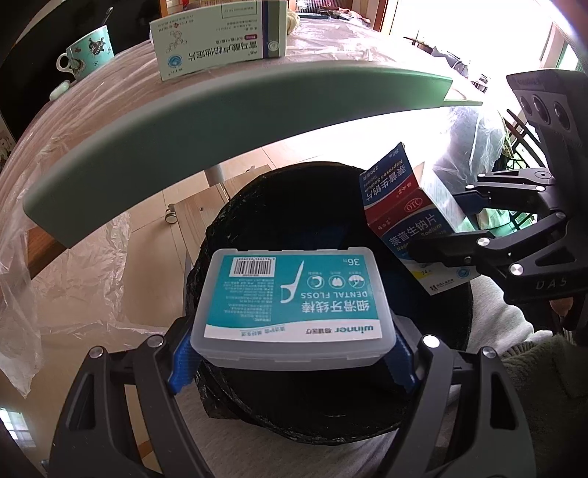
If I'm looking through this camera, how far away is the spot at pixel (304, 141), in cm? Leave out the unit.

123.3

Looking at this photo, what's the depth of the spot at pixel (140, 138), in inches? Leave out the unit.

2.4

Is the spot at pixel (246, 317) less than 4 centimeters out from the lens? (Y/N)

N

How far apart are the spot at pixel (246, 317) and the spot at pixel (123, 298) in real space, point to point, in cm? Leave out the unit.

44.5

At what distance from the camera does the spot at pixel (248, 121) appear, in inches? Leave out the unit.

3.2

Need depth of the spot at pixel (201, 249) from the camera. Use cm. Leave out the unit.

15.8

